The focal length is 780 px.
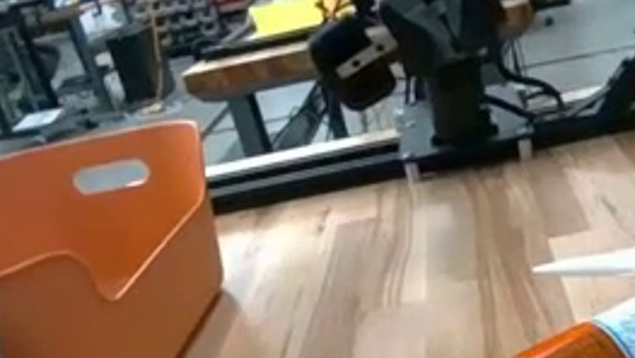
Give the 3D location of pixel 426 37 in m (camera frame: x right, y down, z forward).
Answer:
(0.073, -0.092, 0.525)

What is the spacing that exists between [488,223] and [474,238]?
26 mm

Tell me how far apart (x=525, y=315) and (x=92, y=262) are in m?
0.37

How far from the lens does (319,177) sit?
80.6 cm

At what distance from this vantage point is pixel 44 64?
460.0 cm

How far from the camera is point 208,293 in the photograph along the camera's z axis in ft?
1.96

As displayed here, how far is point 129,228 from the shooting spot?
26.09 inches

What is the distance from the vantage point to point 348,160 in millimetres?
834

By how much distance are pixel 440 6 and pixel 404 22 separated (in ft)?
0.09

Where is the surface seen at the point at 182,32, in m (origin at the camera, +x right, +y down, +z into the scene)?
(-0.668, -0.745, 4.414)

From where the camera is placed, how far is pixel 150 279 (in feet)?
1.61

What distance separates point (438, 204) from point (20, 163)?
334mm

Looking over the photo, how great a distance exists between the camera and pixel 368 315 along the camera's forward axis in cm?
52.2

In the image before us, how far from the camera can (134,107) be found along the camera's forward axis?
4356mm

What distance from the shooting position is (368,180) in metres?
0.80

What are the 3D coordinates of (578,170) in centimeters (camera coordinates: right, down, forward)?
(22.7, -0.9, 66.2)

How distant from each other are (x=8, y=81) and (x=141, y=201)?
4.30 meters

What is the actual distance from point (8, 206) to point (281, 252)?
21.0cm
